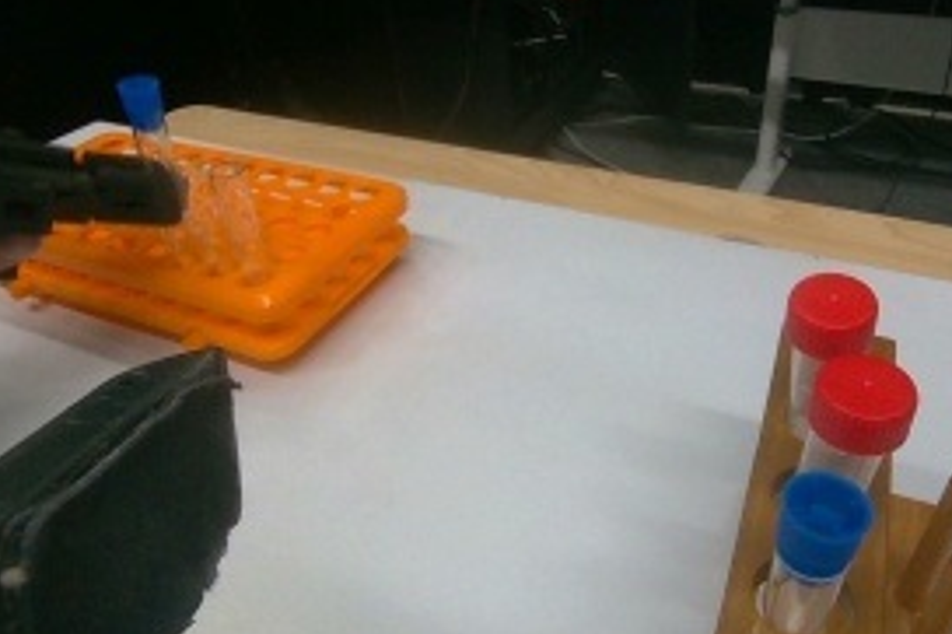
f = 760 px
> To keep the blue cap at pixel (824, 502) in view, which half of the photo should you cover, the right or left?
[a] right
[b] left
[b] left
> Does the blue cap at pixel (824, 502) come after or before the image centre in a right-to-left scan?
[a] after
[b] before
[b] before
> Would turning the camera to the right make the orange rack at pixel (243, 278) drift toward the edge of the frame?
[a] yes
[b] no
[a] yes
